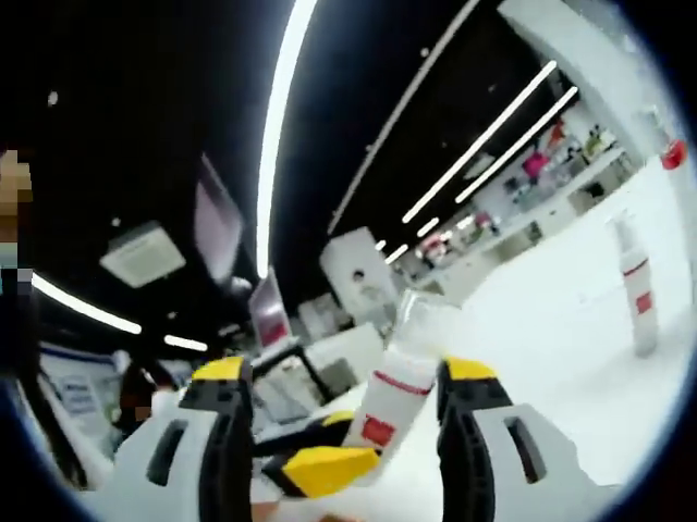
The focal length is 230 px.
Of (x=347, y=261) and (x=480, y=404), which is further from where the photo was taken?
(x=347, y=261)

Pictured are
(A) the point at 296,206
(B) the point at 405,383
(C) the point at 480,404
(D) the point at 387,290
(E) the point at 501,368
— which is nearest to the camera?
(C) the point at 480,404

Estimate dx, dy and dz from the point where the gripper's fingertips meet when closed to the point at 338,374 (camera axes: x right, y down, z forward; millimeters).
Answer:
(-80, 920, 1665)

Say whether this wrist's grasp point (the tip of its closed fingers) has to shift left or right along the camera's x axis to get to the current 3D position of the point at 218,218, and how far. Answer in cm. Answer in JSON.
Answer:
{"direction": "left", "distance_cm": 47.6}

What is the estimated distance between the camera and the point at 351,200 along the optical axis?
4202 mm

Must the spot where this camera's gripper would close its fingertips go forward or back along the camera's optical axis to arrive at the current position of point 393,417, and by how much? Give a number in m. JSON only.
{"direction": "back", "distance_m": 0.031}

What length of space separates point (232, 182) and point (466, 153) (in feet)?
13.762

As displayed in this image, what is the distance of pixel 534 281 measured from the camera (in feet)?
1.348

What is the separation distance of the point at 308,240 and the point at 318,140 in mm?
2417

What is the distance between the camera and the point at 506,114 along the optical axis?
2869 mm

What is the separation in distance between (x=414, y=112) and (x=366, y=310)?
11.153ft

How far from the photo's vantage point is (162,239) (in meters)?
2.231

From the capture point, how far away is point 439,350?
96mm

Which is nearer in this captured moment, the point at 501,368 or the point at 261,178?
the point at 501,368

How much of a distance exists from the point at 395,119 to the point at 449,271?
2.065 metres

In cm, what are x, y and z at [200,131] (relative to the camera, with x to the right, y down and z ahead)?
(-141.5, -125.6, 166.8)

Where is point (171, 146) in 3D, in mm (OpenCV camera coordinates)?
(-1713, -1115, 1580)

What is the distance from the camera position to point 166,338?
4009 millimetres

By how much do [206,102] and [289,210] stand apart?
90.24 inches

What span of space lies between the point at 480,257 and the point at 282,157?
8.755 ft

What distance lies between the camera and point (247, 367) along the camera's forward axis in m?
0.093

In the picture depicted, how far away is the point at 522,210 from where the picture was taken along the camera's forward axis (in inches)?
139.60

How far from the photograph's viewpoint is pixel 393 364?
0.329ft

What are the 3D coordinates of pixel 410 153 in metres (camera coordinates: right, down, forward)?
(1.088, -1.813, 3.564)

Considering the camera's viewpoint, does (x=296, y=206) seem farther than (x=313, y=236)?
No

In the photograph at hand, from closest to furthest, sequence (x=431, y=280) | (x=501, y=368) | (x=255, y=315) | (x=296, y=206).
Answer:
(x=501, y=368) < (x=255, y=315) < (x=431, y=280) < (x=296, y=206)

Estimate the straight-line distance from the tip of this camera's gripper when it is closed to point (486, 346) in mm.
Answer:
308
